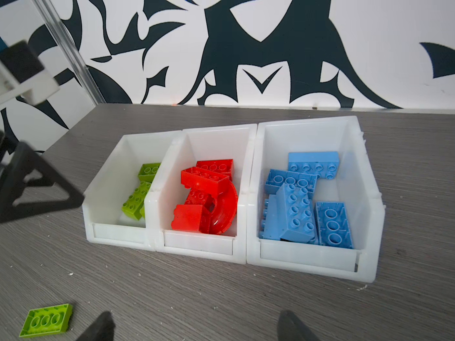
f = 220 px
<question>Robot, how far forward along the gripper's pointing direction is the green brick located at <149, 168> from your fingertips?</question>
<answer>About 331 mm.</answer>
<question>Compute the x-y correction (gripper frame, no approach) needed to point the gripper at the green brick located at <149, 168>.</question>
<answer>88 mm to the left / 54 mm down.</answer>
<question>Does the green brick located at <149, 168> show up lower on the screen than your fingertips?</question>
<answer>No.</answer>
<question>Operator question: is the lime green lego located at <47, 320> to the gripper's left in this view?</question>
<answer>Yes.</answer>
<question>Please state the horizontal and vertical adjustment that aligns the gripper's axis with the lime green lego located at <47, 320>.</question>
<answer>198 mm to the left / 181 mm down.</answer>
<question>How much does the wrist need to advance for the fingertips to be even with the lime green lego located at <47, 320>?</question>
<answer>About 131 mm.</answer>
